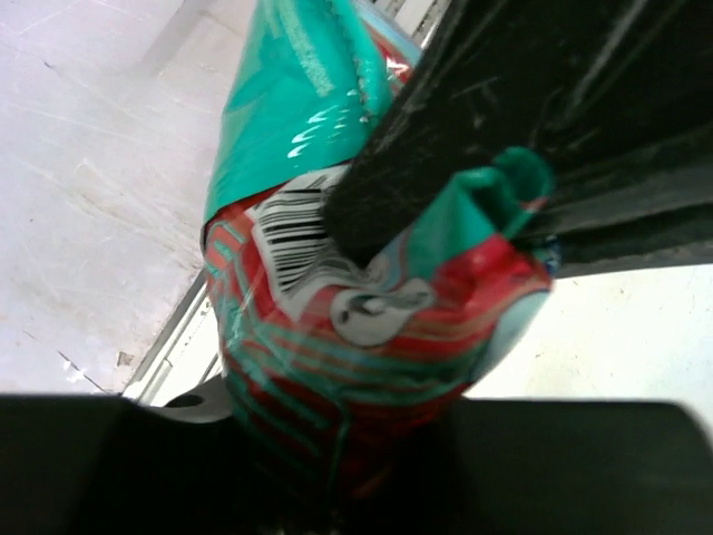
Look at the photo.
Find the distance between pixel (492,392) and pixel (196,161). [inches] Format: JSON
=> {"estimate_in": 10.5}
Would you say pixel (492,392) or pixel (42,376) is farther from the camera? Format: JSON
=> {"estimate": "pixel (492,392)"}
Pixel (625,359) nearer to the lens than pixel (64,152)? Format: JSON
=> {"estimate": false}
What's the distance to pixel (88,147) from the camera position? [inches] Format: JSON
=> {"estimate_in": 11.1}
